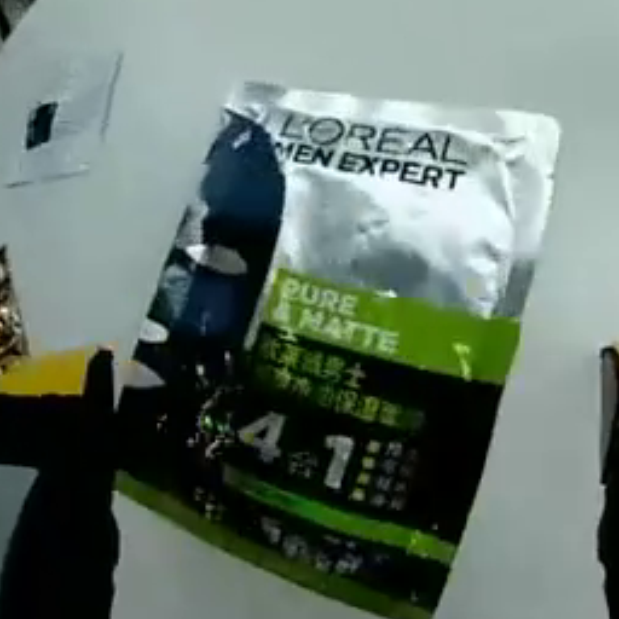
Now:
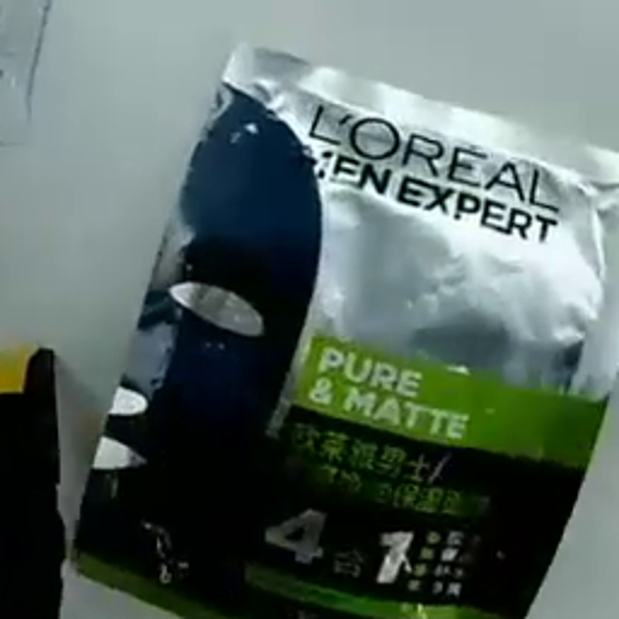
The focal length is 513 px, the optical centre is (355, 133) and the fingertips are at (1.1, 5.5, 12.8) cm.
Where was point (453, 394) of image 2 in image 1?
[383, 313]
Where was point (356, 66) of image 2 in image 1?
[315, 84]
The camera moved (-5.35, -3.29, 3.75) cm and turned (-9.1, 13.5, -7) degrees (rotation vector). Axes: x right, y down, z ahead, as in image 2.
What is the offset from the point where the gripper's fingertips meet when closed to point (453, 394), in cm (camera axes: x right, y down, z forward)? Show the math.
In image 1: (383, 313)
Lens distortion: noticeable, but triangulation still works here
With the camera's turn undone = (383, 313) rotated by (9.1, -13.5, 7) degrees = (246, 223)
Parallax in x = 246 - 453 = -207 px
Pixels from centre = 246 - 355 = -109 px
Depth = (focal length * move right - pixels from centre * move ahead) / parallax = (513 * (-5.35) - (-109) * 3.75) / (-207) = (-2744.55 - (-408.75)) / (-207) = -2335.8 / (-207) = 11.3 cm
Right of the camera ~ 2.4 cm
Down from the camera ~ 6.5 cm
From the fingertips = (right, down, depth) - fingertips = (2.4, 6.5, 11.3) - (1.1, 5.5, 12.8) = (1.3, 1.0, -1.5) cm
Between the fingers? yes
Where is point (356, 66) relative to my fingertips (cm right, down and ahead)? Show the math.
In image 1: (315, 84)
Lens distortion: small
With the camera's turn undone = (315, 84) rotated by (9.1, -13.5, 7) degrees = (198, -18)
Parallax in x = 198 - 356 = -158 px
Pixels from centre = 198 - 355 = -157 px
Depth = (focal length * move right - pixels from centre * move ahead) / parallax = (513 * (-5.35) - (-157) * 3.75) / (-158) = (-2744.55 - (-588.75)) / (-158) = -2155.8 / (-158) = 13.6 cm
Right of the camera = (x - centre x) * depth / focal length = (356 - 355) * 13.6 / 513 = 0.0 cm
Down from the camera = (y - centre y) * depth / focal length = (66 - 133) * 13.6 / 513 = -1.8 cm
From the fingertips = (right, down, depth) - fingertips = (0.0, -1.8, 13.6) - (1.1, 5.5, 12.8) = (-1.1, -7.3, 0.8) cm
Between the fingers? no
